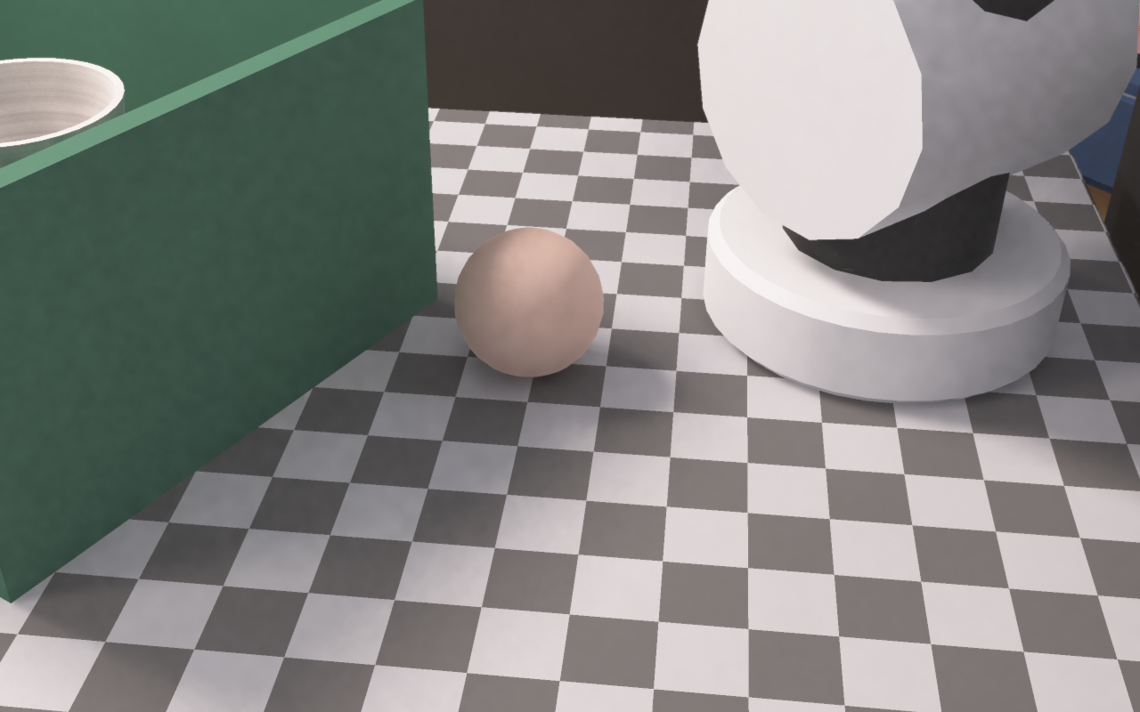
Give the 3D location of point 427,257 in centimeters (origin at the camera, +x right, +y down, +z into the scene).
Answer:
(-5.3, -3.7, 51.6)

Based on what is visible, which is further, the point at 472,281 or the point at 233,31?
the point at 233,31

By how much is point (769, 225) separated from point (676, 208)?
91 millimetres

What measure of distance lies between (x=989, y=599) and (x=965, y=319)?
0.10 meters

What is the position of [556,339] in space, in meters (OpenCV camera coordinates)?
(-0.005, -0.006, 0.459)

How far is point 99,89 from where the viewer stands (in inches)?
20.03

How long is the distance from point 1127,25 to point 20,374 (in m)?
0.36

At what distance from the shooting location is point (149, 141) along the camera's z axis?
0.38m

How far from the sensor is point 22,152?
455 mm

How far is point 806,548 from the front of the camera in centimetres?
41.4

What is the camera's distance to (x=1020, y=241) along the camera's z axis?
0.50m

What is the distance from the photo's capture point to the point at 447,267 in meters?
0.55

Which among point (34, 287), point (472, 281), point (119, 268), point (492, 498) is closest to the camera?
point (34, 287)

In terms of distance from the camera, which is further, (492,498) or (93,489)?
(492,498)

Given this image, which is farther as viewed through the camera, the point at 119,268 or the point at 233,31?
the point at 233,31

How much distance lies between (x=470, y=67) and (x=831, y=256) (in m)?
0.53

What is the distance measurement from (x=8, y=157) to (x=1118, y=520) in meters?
0.38

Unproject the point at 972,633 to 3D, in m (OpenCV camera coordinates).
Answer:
(0.113, 0.078, 0.385)

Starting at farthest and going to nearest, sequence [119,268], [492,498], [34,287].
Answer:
[492,498]
[119,268]
[34,287]

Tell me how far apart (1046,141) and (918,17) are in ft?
0.28

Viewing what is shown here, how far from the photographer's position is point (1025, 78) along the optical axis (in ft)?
1.41

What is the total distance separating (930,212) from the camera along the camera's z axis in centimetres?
46.2

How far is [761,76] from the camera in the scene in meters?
0.46
